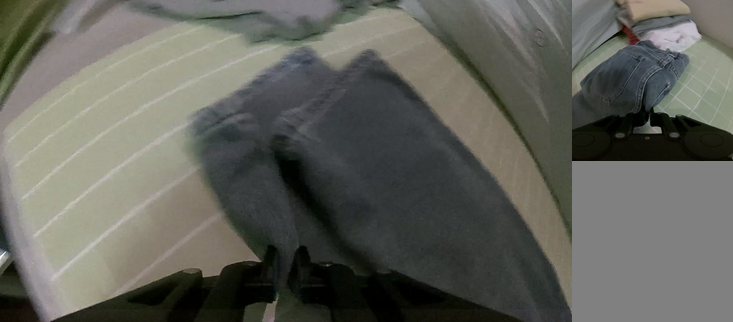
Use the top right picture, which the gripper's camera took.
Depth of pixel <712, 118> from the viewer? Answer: 0.142 meters
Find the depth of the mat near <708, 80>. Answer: 0.198 meters
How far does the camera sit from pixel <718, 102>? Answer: 0.160 meters
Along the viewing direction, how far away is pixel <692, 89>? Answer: 0.188 meters
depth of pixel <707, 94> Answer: 0.176 meters
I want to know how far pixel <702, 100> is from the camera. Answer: 0.169 meters
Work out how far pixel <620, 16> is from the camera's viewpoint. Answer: 0.305 meters
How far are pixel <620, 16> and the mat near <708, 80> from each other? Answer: 0.401 meters
